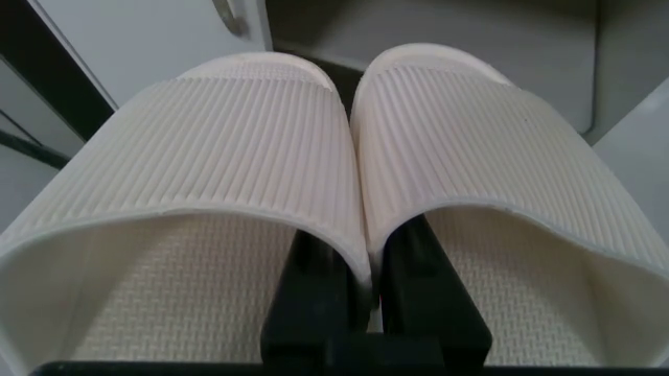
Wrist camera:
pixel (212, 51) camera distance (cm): 31
